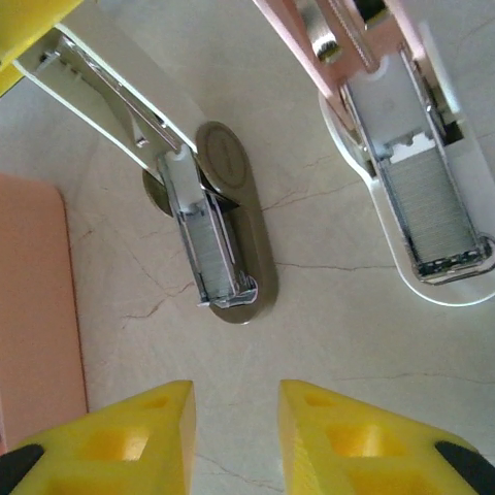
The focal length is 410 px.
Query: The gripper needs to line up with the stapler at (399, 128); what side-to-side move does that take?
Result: 4 centimetres to the right
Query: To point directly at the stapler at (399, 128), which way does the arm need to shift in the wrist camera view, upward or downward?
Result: up
